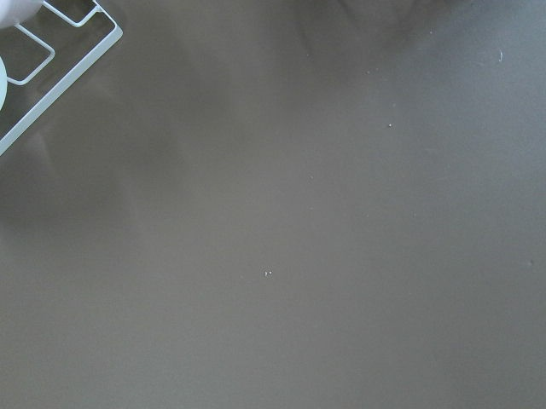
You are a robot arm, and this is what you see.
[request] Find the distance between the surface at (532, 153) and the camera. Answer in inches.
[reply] 13.9 inches
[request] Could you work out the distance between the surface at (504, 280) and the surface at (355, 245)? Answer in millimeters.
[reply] 136 millimeters
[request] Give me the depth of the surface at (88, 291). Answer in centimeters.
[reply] 35.1 centimeters
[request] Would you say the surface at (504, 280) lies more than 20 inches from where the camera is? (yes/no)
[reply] no
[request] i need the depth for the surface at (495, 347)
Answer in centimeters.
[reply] 35.0 centimeters
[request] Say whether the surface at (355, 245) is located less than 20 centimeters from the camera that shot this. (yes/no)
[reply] no
